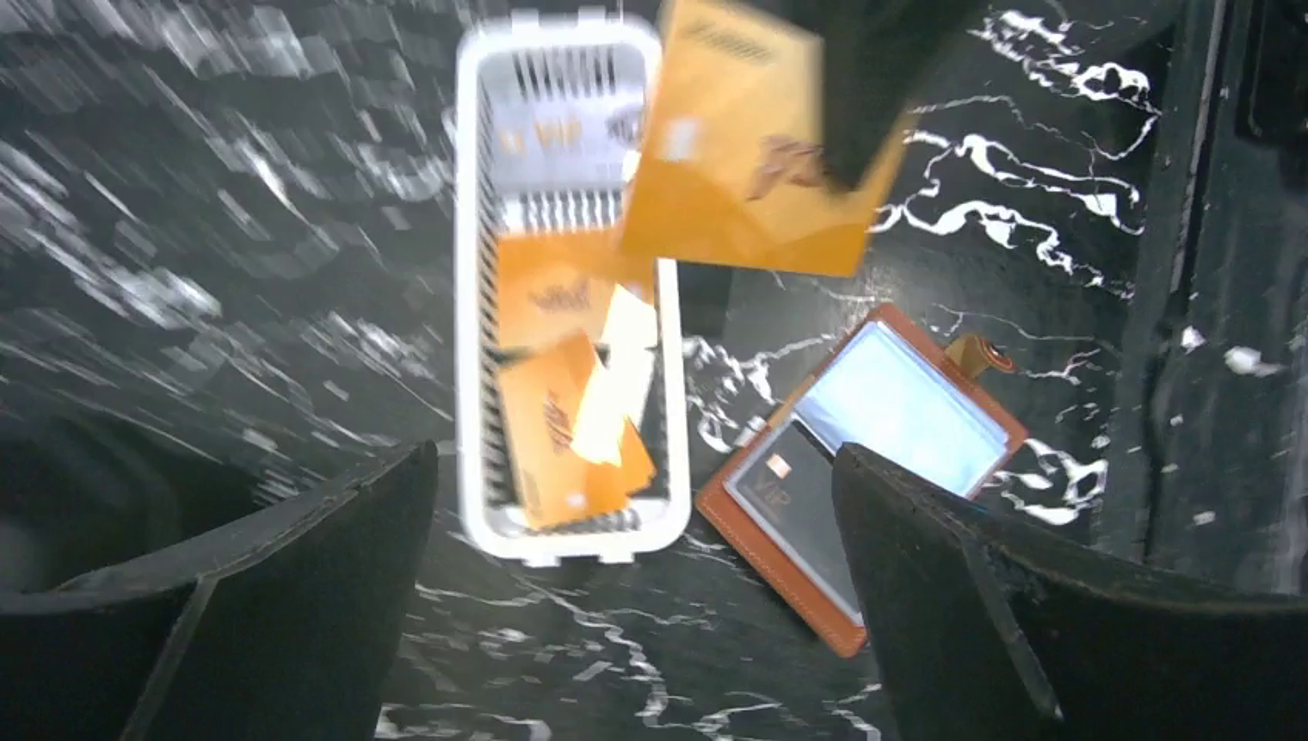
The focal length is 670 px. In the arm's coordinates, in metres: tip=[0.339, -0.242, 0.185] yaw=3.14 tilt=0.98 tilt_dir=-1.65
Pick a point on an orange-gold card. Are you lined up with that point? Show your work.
Orange-gold card: at (583, 463)
Going straight down, the gripper lands at: (598, 450)
Gap right in the image ≈ -0.006 m
Gap up in the image ≈ -0.006 m
Image right, in the arm's axes = (cos(yaw), sin(yaw)) = (cos(3.14), sin(3.14)) = (-1.000, 0.002)
Image up, in the arm's axes = (-sin(yaw), cos(yaw)) = (-0.002, -1.000)
Move = gap right * image right + gap up * image up = -0.006 * (-1.000, 0.002) + (-0.006) * (-0.002, -1.000) = (0.006, 0.006) m
Target = tip + move = (0.339, -0.242) + (0.006, 0.006) = (0.345, -0.236) m
Length of the move = sqrt(0.006^2 + 0.006^2) = 0.008 m
Lined up (within 0.02 m)? 0.008 < 0.02, so yes
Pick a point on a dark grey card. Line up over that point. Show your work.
Dark grey card: at (778, 485)
Going straight down, the gripper lands at: (598, 450)
Gap right in the image ≈ 0.082 m
Gap up in the image ≈ -0.016 m
Image right, in the arm's axes = (cos(yaw), sin(yaw)) = (cos(3.14), sin(3.14)) = (-1.000, 0.002)
Image up, in the arm's axes = (-sin(yaw), cos(yaw)) = (-0.002, -1.000)
Move = gap right * image right + gap up * image up = 0.082 * (-1.000, 0.002) + (-0.016) * (-0.002, -1.000) = (-0.082, 0.016) m
Target = tip + move = (0.339, -0.242) + (-0.082, 0.016) = (0.257, -0.226) m
Length of the move = sqrt((-0.082)^2 + 0.016^2) = 0.084 m
Lined up before moving (within 0.02 m)? 0.084 >= 0.02, so no
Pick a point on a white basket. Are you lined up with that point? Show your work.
White basket: at (579, 62)
Going straight down, the gripper lands at: (598, 450)
Gap right in the image ≈ -0.010 m
Gap up in the image ≈ 0.182 m
Image right, in the arm's axes = (cos(yaw), sin(yaw)) = (cos(3.14), sin(3.14)) = (-1.000, 0.002)
Image up, in the arm's axes = (-sin(yaw), cos(yaw)) = (-0.002, -1.000)
Move = gap right * image right + gap up * image up = -0.010 * (-1.000, 0.002) + 0.182 * (-0.002, -1.000) = (0.010, -0.182) m
Target = tip + move = (0.339, -0.242) + (0.010, -0.182) = (0.349, -0.424) m
Length of the move = sqrt(0.010^2 + (-0.182)^2) = 0.182 m
Lined up (within 0.02 m)? 0.182 >= 0.02, so no
